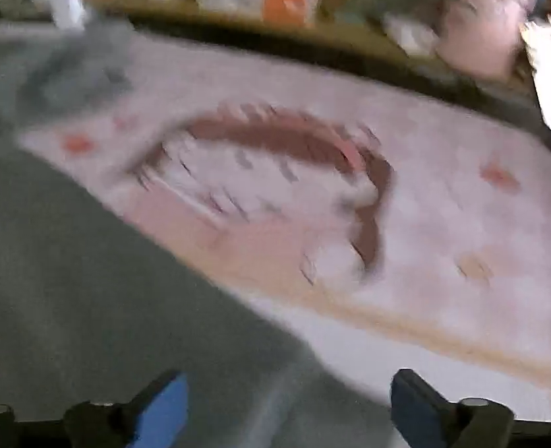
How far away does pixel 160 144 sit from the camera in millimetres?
389

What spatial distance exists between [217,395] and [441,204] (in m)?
0.230

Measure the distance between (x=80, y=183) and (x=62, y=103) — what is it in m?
0.138

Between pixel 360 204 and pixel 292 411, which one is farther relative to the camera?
pixel 360 204

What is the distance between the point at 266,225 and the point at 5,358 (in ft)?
0.593

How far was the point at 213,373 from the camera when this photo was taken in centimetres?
21.6

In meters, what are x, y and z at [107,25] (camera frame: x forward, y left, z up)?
(0.639, 0.240, 0.287)

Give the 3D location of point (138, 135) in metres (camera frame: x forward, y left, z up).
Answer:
(0.400, 0.115, 0.075)

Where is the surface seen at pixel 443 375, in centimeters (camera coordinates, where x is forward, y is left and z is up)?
(23.9, -8.8, -7.8)

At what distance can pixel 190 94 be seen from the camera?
18.28 inches

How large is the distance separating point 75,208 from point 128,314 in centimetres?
9.4

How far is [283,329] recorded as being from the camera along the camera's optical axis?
22.2 cm

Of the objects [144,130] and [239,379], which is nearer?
[239,379]

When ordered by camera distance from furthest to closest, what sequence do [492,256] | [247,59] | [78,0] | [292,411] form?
1. [78,0]
2. [247,59]
3. [492,256]
4. [292,411]

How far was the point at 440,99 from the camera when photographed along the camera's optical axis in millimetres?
572

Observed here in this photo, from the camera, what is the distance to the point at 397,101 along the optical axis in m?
0.492

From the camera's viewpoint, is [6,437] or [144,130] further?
[144,130]

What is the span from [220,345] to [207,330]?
0.038ft

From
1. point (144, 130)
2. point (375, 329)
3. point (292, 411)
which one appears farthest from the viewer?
point (144, 130)

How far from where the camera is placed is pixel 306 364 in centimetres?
20.6

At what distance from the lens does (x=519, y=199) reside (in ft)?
1.233

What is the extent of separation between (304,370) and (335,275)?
0.310ft

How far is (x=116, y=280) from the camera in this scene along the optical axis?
0.263 m
